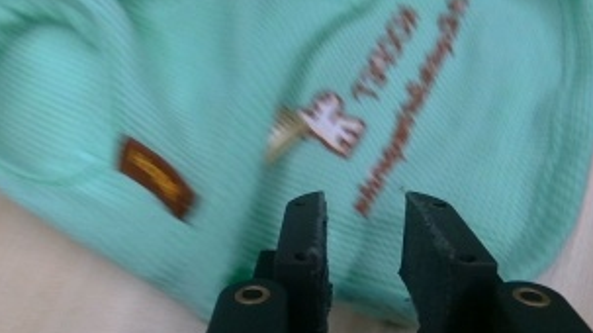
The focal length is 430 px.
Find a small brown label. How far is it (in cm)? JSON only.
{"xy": [155, 175], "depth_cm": 13.3}
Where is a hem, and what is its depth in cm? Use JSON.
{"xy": [400, 314], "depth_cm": 12.2}
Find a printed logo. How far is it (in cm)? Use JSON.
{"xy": [335, 124], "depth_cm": 15.3}
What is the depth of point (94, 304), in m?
0.137
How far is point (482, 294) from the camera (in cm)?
7.3
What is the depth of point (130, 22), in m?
0.150
